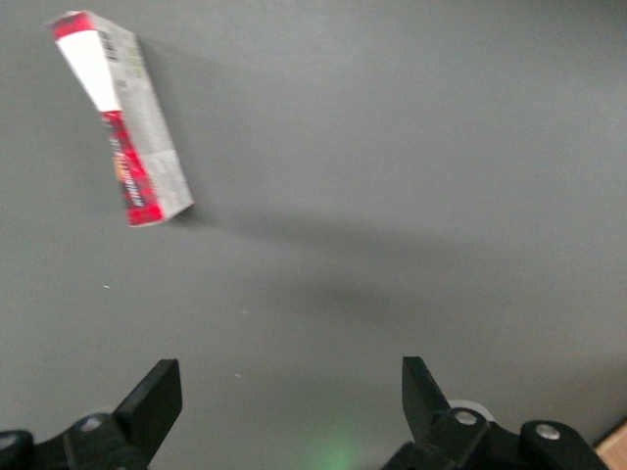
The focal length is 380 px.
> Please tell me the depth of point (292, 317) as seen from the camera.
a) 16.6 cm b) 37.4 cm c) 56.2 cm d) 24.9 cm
c
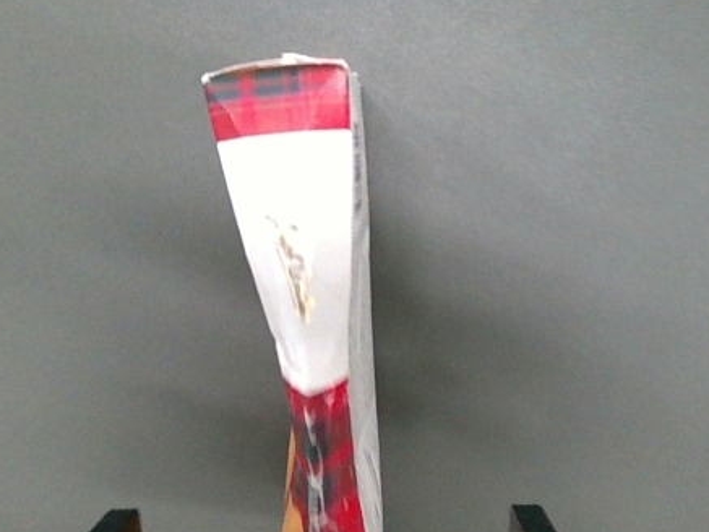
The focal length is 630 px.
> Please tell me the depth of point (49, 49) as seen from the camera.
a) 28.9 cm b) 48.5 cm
a
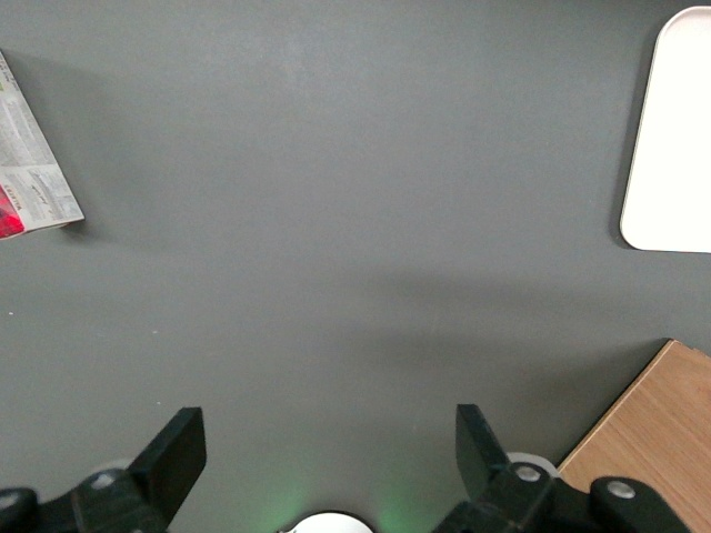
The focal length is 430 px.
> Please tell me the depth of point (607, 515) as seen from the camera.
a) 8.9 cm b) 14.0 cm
a
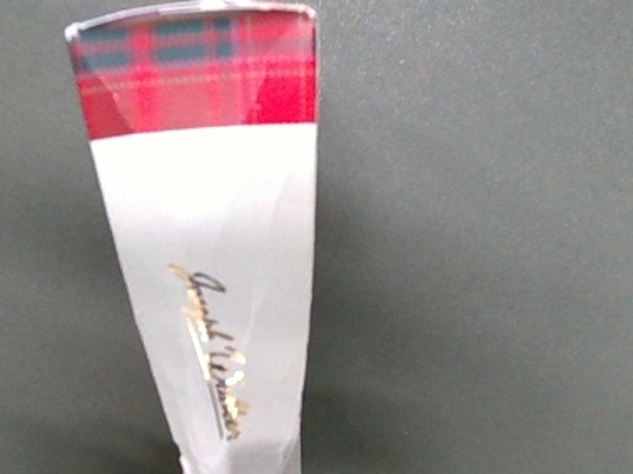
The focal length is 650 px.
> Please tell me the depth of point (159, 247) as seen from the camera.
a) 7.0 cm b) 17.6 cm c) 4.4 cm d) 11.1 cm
d
